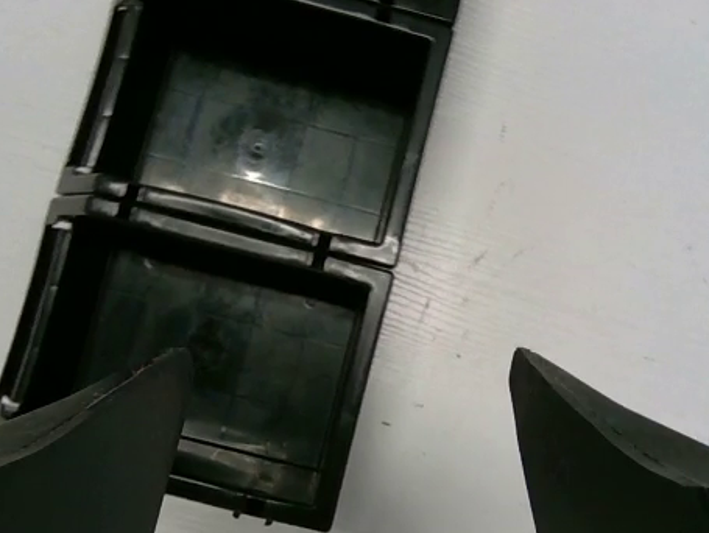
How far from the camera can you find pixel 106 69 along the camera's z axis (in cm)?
32.3

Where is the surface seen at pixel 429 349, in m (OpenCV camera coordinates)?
(0.044, 0.049, 0.352)

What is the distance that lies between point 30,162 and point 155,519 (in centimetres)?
29.1

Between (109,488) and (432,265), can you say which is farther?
(432,265)

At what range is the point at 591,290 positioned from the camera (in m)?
0.360

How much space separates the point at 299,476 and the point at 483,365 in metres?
0.122

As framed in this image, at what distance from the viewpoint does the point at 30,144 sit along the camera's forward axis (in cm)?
35.7

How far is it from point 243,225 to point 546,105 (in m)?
0.210

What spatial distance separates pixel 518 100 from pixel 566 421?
0.994 ft

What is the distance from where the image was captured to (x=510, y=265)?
0.360m

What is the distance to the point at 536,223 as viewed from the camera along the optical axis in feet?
1.195

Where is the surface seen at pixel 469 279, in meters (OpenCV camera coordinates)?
(0.068, 0.008, 0.358)

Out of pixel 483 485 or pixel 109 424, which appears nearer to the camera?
pixel 109 424

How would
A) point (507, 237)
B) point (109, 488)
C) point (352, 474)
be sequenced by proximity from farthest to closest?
point (507, 237)
point (352, 474)
point (109, 488)

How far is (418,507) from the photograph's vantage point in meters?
0.339

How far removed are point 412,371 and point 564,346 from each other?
3.63 inches

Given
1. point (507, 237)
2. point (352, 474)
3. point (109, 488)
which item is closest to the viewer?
point (109, 488)

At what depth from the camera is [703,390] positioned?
14.00 inches

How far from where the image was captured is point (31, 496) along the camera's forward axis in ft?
0.270

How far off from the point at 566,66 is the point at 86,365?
334 mm

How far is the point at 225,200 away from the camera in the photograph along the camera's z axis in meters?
0.355

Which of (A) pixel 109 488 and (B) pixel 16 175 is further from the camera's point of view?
(B) pixel 16 175

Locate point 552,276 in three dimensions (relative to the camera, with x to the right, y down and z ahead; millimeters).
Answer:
(118, 6, 360)
